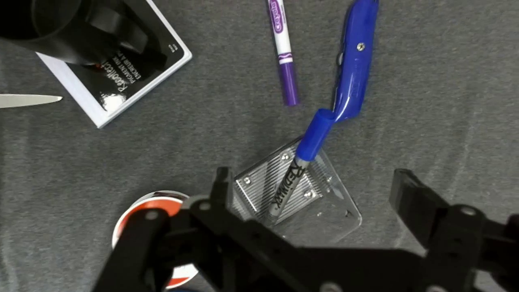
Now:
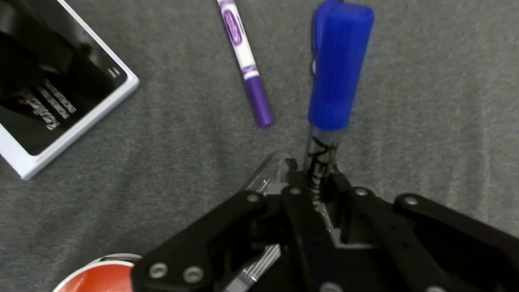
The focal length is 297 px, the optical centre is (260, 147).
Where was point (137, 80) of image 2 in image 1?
[191, 56]
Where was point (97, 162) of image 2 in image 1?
[154, 119]
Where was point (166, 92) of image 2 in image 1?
[212, 66]
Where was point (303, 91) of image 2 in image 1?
[327, 78]
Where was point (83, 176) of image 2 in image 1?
[143, 129]
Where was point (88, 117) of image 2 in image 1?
[149, 83]
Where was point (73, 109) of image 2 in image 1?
[138, 76]
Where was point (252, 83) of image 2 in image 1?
[286, 68]
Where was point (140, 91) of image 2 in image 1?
[191, 63]
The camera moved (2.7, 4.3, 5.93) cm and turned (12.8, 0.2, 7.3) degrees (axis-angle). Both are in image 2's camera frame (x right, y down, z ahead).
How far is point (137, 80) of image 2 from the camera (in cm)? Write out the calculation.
In image 1: (191, 56)
Lens distortion: small
With the camera's turn undone = (191, 56) rotated by (-12.8, -0.2, -7.3) degrees = (186, 134)
Disparity in y = 134 - 80 = 54 px
Pixels from centre = 134 - 147 = -13 px
Depth = (focal length * move down - pixels from centre * move ahead) / disparity = (297 * 4.3 - (-13) * 5.93) / 54 = (1277.1 - (-77.09)) / 54 = 1354.19 / 54 = 25.1 cm
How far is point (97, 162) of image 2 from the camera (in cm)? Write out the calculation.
In image 1: (154, 119)
Lens distortion: small
With the camera's turn undone = (154, 119) rotated by (-12.8, -0.2, -7.3) degrees = (153, 199)
Disparity in x = 153 - 97 = 56 px
Pixels from centre = 153 - 260 = -107 px
Depth = (focal length * move right - pixels from centre * move ahead) / disparity = (297 * 2.7 - (-107) * 5.93) / 56 = (801.9 - (-634.51)) / 56 = 1436.41 / 56 = 25.7 cm
